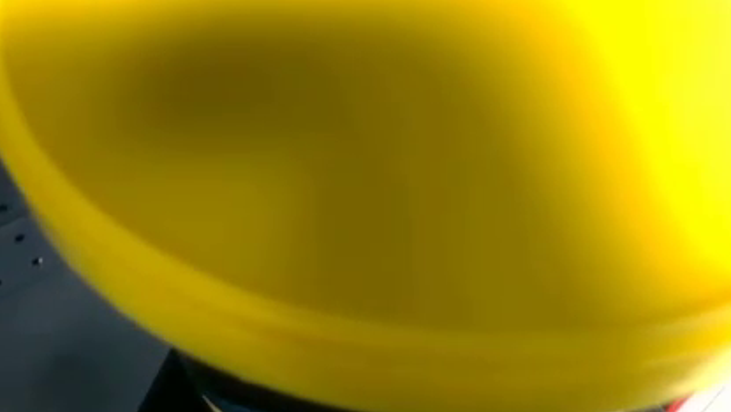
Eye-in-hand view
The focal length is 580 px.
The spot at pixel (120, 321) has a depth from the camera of 33.1 cm.
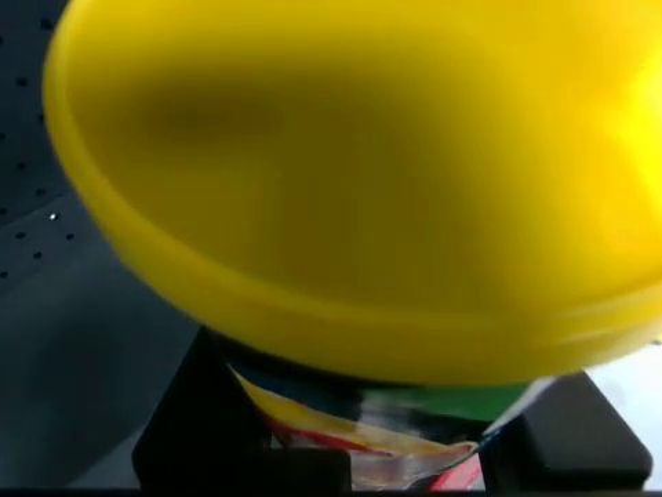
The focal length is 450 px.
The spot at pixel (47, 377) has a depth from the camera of 29.1 cm.
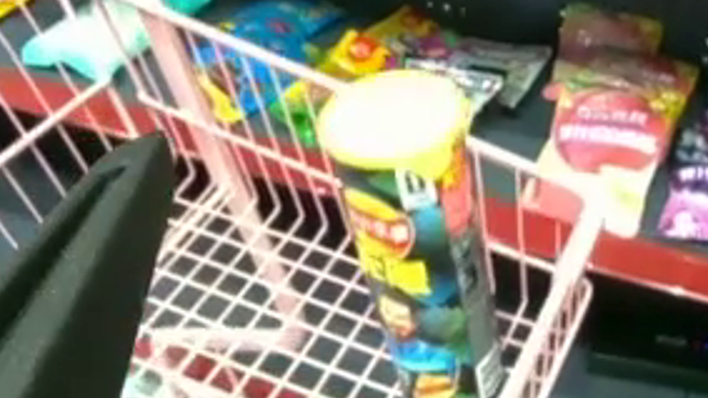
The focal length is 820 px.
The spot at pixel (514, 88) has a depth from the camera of 86.5 cm.
